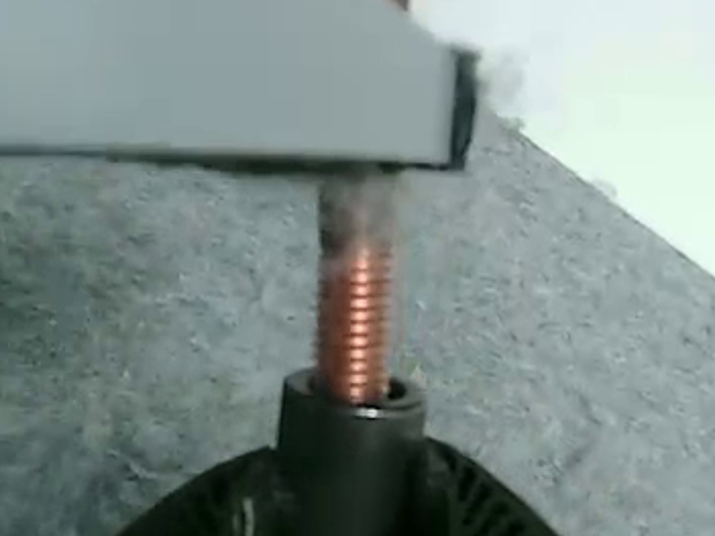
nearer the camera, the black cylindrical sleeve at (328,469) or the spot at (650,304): The black cylindrical sleeve at (328,469).
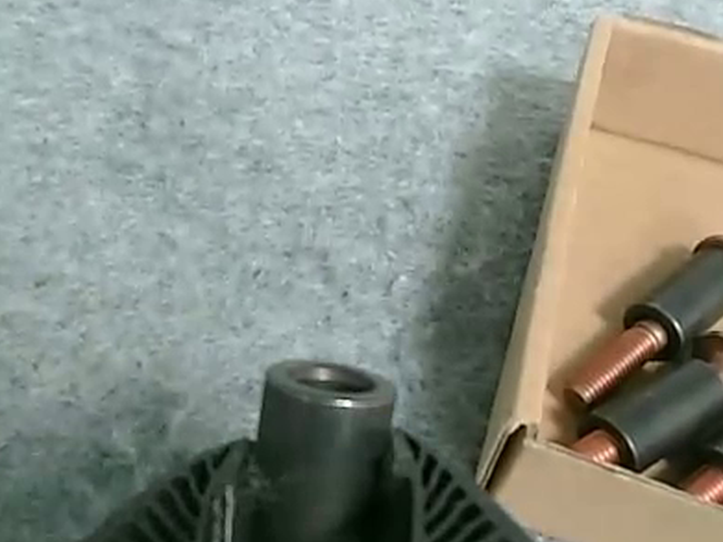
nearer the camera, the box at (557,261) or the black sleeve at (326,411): The black sleeve.
